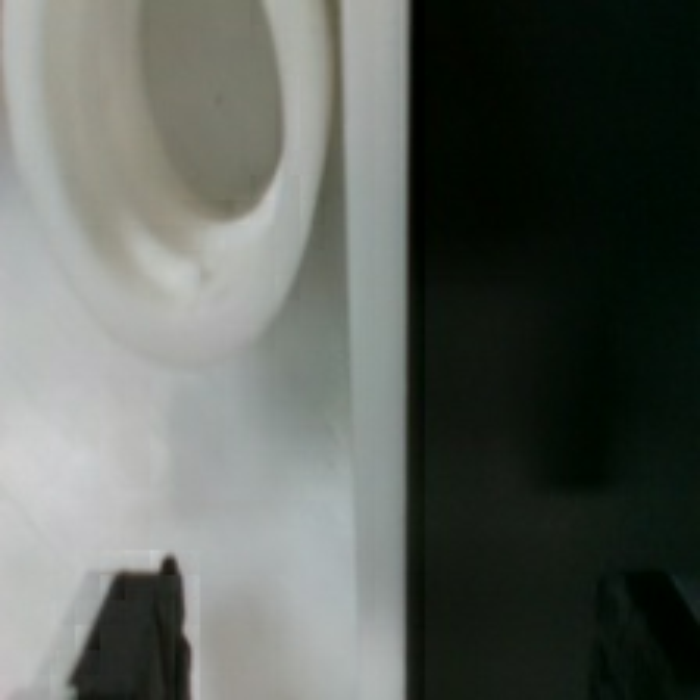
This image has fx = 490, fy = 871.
For my depth test, please say which of the spot at (32, 498) and the spot at (207, 223) is the farther object. spot at (32, 498)
Between the spot at (292, 642) and the round socket at (173, 126), which is nearer the lens? round socket at (173, 126)
The spot at (282, 245) or the spot at (557, 464), which one's closer? spot at (282, 245)
What distance separates the spot at (182, 467) from the camera, in metres? Leave out the unit. 0.094
How far does the spot at (182, 467) sit from the round socket at (173, 126), in metres? Leave out the unit. 0.037
Could you tell me how far apart the spot at (557, 464) and the spot at (207, 223) really are, in metres? Leave out the unit. 0.067
Depth estimate for the spot at (464, 595), please. Measure in metres. Leave out the unit. 0.101
